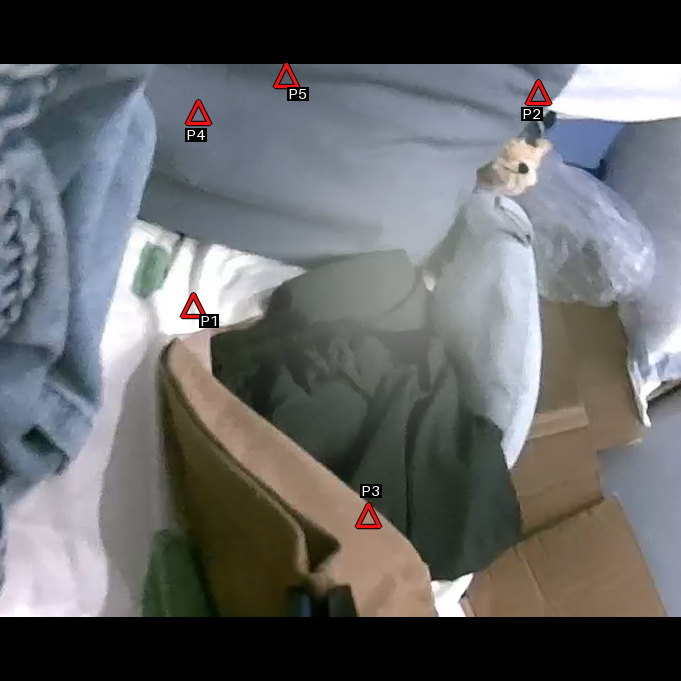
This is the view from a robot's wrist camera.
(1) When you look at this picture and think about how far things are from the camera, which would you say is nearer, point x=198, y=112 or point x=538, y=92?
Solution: Point x=198, y=112.
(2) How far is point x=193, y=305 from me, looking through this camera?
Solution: Around 34.6 cm.
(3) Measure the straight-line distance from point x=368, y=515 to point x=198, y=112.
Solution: Around 24.4 cm.
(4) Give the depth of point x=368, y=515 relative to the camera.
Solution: Around 31.8 cm.
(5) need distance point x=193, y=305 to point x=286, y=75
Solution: Around 14.9 cm.
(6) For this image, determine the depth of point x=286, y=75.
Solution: Around 31.0 cm.
